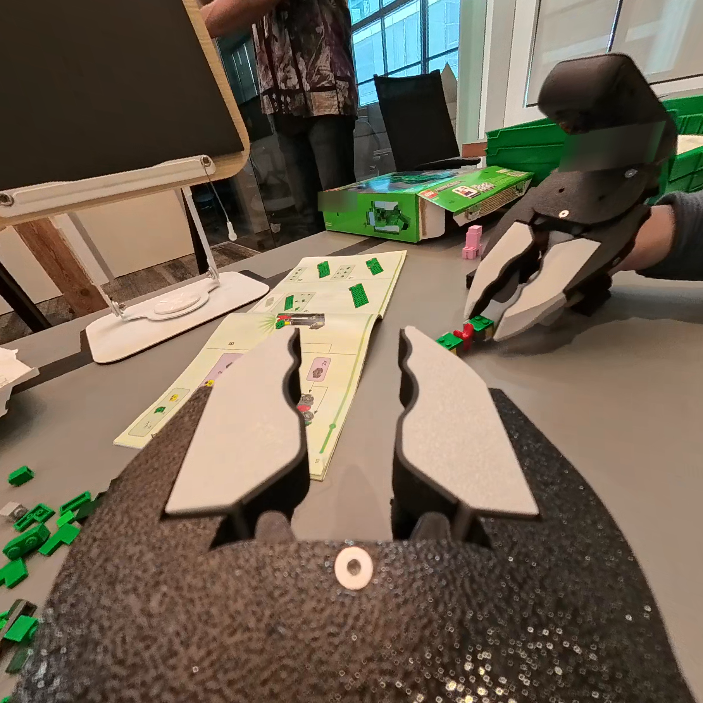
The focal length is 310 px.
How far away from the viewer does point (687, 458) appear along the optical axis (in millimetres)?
166

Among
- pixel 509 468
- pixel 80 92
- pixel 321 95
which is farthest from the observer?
pixel 321 95

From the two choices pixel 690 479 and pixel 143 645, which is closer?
pixel 143 645

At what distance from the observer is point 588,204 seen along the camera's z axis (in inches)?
8.87

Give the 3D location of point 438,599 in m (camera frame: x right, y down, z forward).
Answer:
(0.013, 0.037, 0.046)

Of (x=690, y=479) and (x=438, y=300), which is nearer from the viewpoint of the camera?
(x=690, y=479)

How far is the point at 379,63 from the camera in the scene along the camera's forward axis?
4.57 m

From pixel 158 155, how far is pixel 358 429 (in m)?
0.39

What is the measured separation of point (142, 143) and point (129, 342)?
22.5cm

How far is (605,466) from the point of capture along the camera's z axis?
0.556ft

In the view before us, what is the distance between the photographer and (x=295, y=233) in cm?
308.3

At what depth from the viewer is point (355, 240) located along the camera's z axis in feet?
1.95

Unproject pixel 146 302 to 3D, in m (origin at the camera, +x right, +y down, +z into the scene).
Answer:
(-0.312, -0.075, 0.475)

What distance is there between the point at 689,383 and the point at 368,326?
228 mm

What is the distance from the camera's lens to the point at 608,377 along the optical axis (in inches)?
8.68

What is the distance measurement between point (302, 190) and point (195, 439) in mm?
1565

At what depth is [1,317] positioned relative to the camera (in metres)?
2.72

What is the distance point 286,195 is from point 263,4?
88.92 inches

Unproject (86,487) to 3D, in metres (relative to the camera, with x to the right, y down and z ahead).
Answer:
(-0.180, 0.092, 0.212)

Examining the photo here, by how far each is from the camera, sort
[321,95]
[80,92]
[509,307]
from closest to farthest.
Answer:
1. [509,307]
2. [80,92]
3. [321,95]

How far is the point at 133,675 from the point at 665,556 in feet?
0.63

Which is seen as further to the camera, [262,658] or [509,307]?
[509,307]

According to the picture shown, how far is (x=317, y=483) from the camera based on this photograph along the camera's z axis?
0.616 ft
